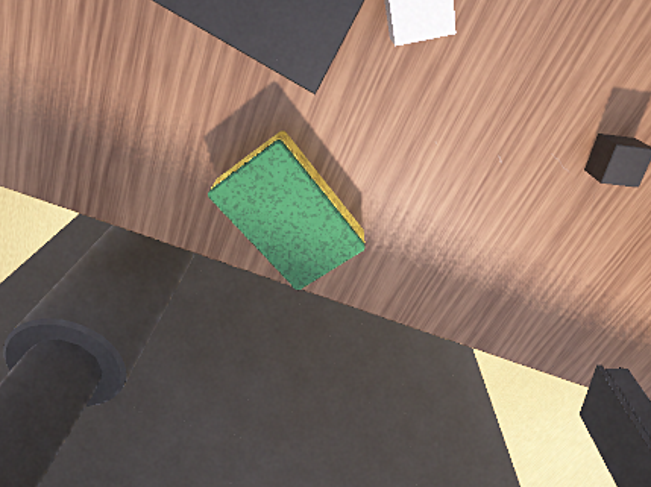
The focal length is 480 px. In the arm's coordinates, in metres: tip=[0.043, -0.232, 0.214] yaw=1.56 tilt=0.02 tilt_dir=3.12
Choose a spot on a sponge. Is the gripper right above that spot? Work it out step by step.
Sponge: pixel (289, 211)
Where the gripper would land: (328, 101)
Error right in the image ≈ -0.024 m
Error up in the image ≈ -0.062 m
Image right, in the arm's axes = (cos(yaw), sin(yaw)) = (cos(1.56), sin(1.56)) = (0.011, 1.000)
Image up, in the arm's axes = (-sin(yaw), cos(yaw)) = (-1.000, 0.011)
Move = error right · image right + error up · image up = -0.024 · (0.011, 1.000) + (-0.062) · (-1.000, 0.011) = (0.062, -0.025) m
Target = tip + move = (0.043, -0.232) + (0.062, -0.025) = (0.105, -0.257) m
Distance to move = √(0.062² + (-0.025)²) = 0.067 m
Lined up (within 0.02 m)? 0.067 ≥ 0.02, so no
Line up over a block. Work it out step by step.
Block: pixel (619, 160)
Where the gripper would land: (328, 101)
Error right in the image ≈ 0.174 m
Error up in the image ≈ -0.029 m
Image right, in the arm's axes = (cos(yaw), sin(yaw)) = (cos(1.56), sin(1.56)) = (0.011, 1.000)
Image up, in the arm's axes = (-sin(yaw), cos(yaw)) = (-1.000, 0.011)
Move = error right · image right + error up · image up = 0.174 · (0.011, 1.000) + (-0.029) · (-1.000, 0.011) = (0.031, 0.174) m
Target = tip + move = (0.043, -0.232) + (0.031, 0.174) = (0.074, -0.058) m
Distance to move = √(0.031² + 0.174²) = 0.177 m
Already lined up (within 0.02 m)? 0.177 ≥ 0.02, so no
